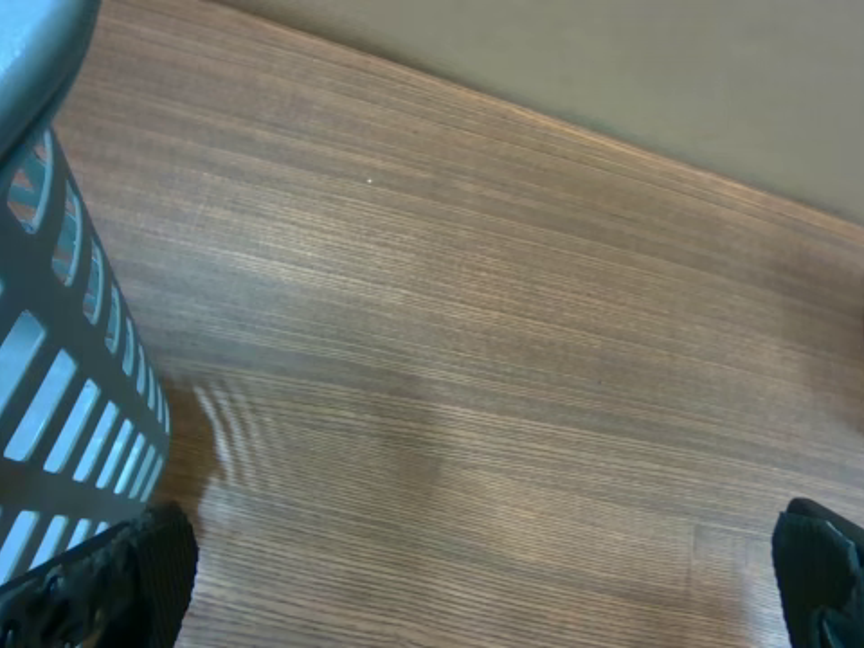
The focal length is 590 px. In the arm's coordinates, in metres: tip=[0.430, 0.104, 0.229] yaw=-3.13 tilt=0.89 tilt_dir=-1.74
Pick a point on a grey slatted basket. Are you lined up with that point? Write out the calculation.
Grey slatted basket: pixel (40, 413)
Where the gripper would land if it went straight down: (385, 566)
Offset right in the image ≈ -0.099 m
Offset up in the image ≈ 0.029 m
Image right, in the arm's axes = (cos(yaw), sin(yaw)) = (cos(-3.13), sin(-3.13)) = (-1.000, -0.012)
Image up, in the arm's axes = (-sin(yaw), cos(yaw)) = (0.012, -1.000)
Move = offset right × image right + offset up × image up = -0.099 × (-1.000, -0.012) + 0.029 × (0.012, -1.000) = (0.099, -0.028) m
Goal = tip + move = (0.430, 0.104) + (0.099, -0.028) = (0.529, 0.076) m
Distance to move = √(0.099² + (-0.028)²) = 0.103 m
Lined up (within 0.02 m)? 0.103 ≥ 0.02, so no
